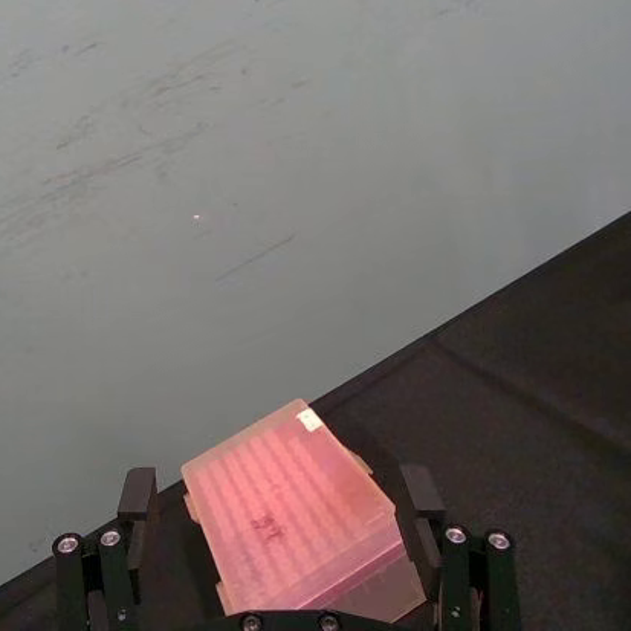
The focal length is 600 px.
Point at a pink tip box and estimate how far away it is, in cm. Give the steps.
Location: (292, 512)
Edges: (213, 557), (383, 496)
Size in the image = √((383 − 213)² + (557 − 496)²) = 181 px
True size ≈ 7.7 cm
Distance = focal length × true size ÷ size in the image = 600 × 7.7 ÷ 181 = 25.5 cm
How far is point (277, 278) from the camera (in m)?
0.791
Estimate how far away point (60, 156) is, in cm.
66.8
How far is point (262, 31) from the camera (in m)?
0.711
